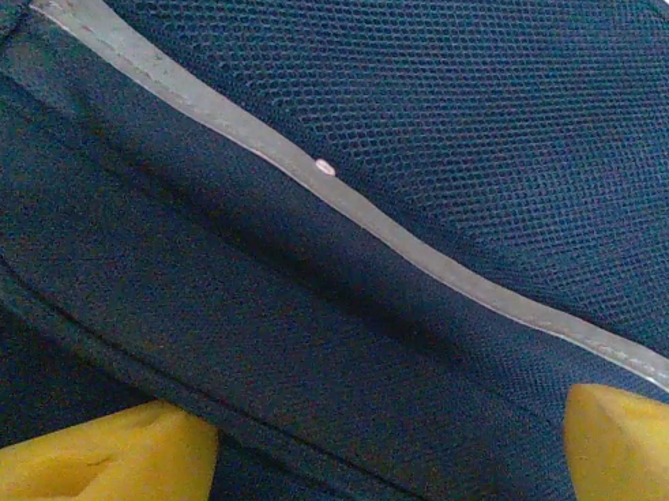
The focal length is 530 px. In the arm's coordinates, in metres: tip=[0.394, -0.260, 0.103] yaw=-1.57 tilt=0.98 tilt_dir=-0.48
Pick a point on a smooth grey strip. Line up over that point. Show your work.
Smooth grey strip: pixel (101, 26)
Where the gripper would land: (390, 415)
Offset right in the picture ≈ -0.056 m
Offset up in the picture ≈ 0.061 m
Picture right, in the arm's axes = (cos(yaw), sin(yaw)) = (cos(-1.57), sin(-1.57)) = (0.001, -1.000)
Picture up, in the arm's axes = (-sin(yaw), cos(yaw)) = (1.000, 0.001)
Move = offset right × picture right + offset up × picture up = -0.056 × (0.001, -1.000) + 0.061 × (1.000, 0.001) = (0.061, 0.056) m
Goal = tip + move = (0.394, -0.260) + (0.061, 0.056) = (0.455, -0.204) m
Distance to move = √(0.061² + 0.056²) = 0.083 m
Lined up before the move (within 0.02 m)? 0.083 ≥ 0.02, so no
